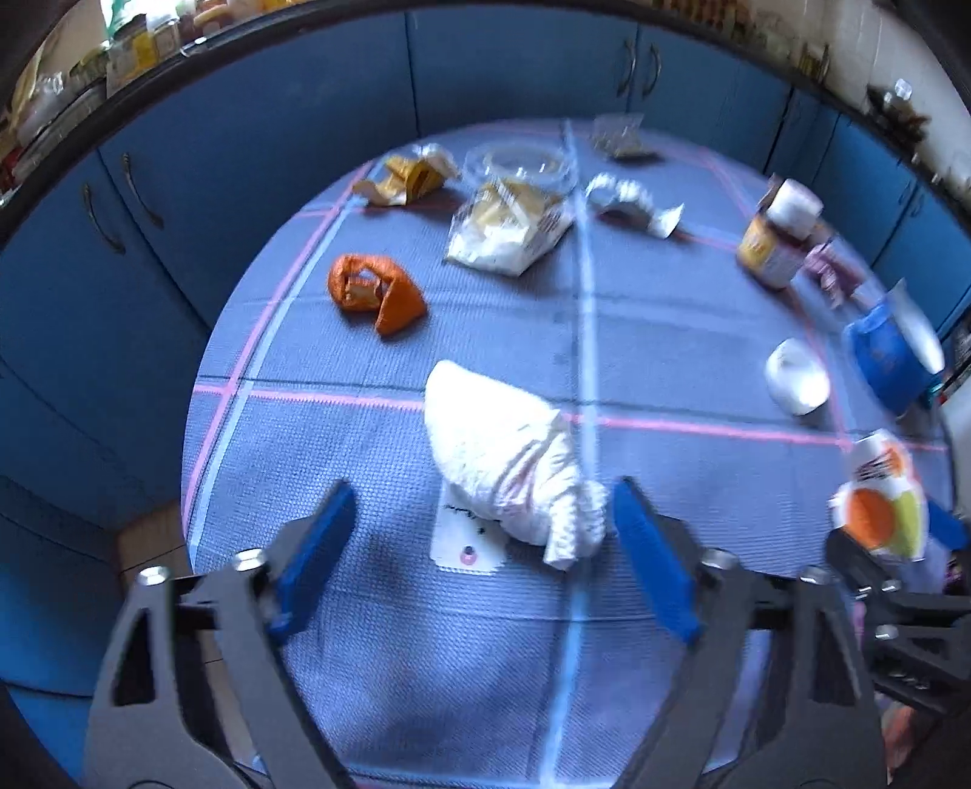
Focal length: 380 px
- A scanner reads this picture one horizontal line at a time, beginning with the bottom line. Which of the white tissue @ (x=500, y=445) or the crushed pale wrapper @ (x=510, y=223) does it reach first?
- The white tissue
- Suppose a person claims the crushed pale wrapper is closer to the lens than the white tissue. Is that person right or wrong?
- Wrong
